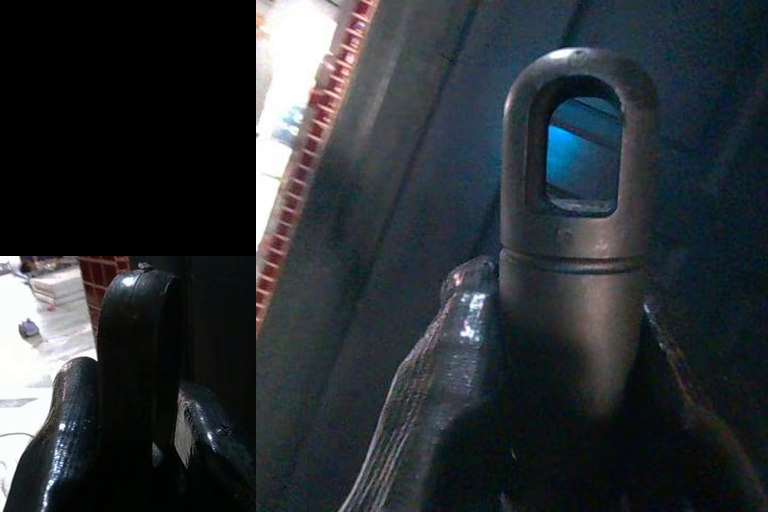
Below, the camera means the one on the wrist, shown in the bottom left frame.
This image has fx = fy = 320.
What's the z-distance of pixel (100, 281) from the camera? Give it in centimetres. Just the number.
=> 59.1
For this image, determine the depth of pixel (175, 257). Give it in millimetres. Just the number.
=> 526
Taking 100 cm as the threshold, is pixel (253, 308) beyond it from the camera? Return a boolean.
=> false
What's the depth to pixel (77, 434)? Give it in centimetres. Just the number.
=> 6.1
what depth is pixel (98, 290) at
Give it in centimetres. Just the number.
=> 61.3
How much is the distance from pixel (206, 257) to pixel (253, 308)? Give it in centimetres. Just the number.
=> 13.1
